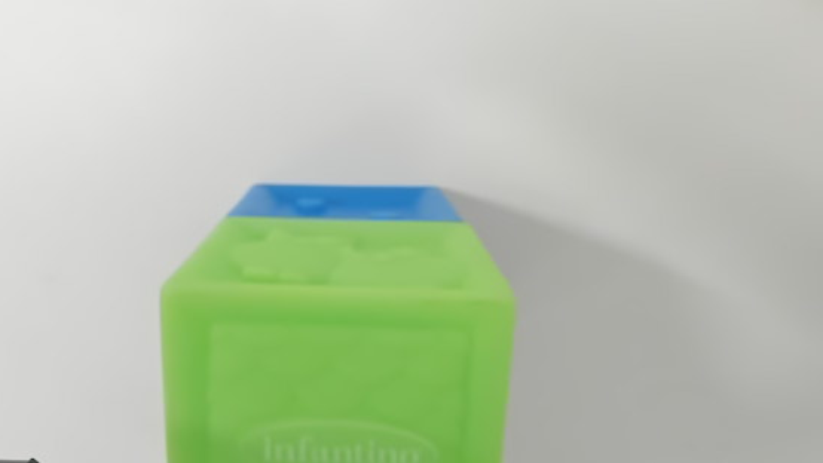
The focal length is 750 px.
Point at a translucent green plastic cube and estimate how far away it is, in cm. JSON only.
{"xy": [336, 350], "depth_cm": 11.4}
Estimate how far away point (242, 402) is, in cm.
11.6
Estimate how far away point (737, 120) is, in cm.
20.8
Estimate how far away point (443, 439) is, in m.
0.119
